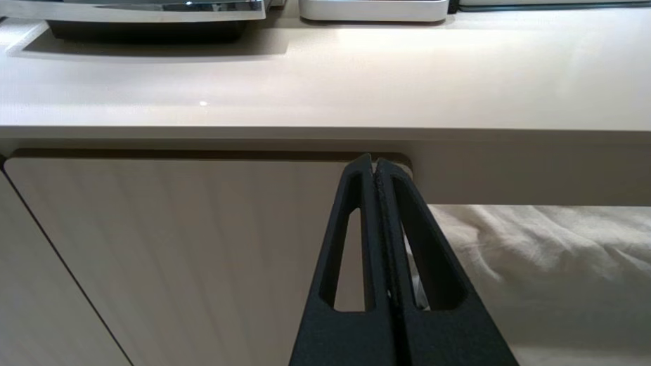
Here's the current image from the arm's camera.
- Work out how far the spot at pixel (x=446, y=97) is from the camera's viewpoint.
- 17.6 inches
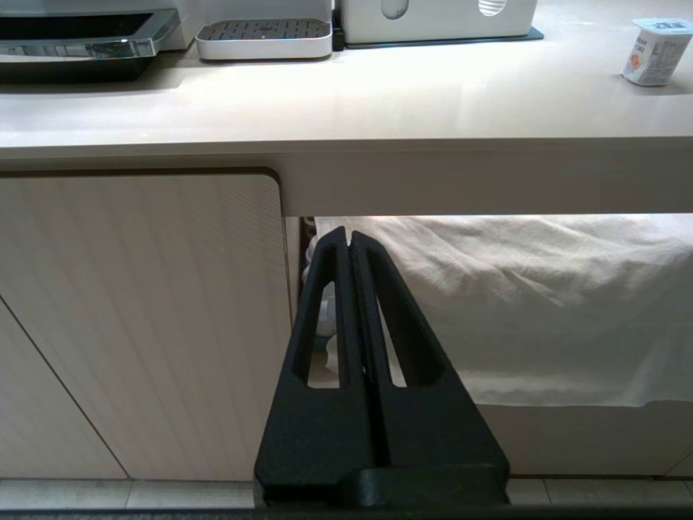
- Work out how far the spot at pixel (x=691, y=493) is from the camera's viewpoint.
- 43.9 inches
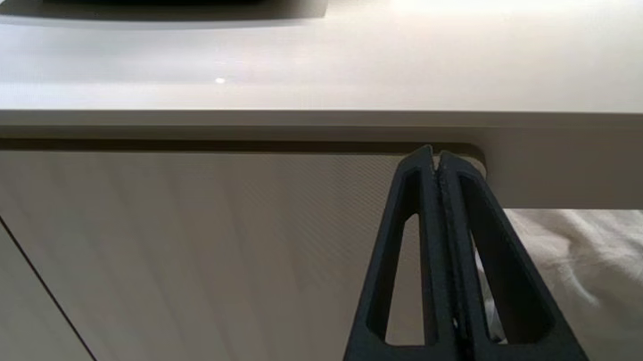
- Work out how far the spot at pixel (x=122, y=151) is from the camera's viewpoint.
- 17.8 inches
